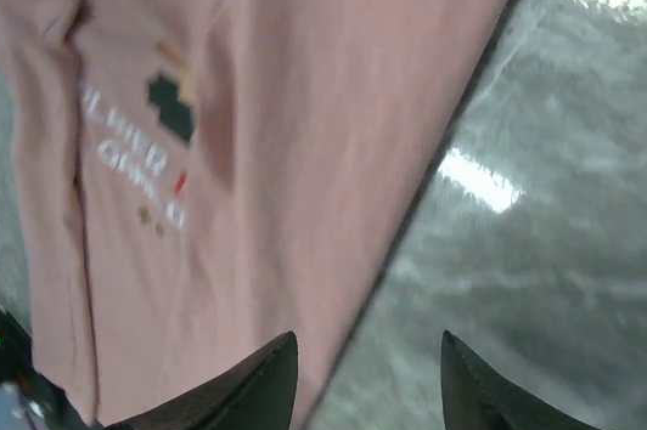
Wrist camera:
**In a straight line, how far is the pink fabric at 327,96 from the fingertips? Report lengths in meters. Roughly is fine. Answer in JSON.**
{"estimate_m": 0.09}

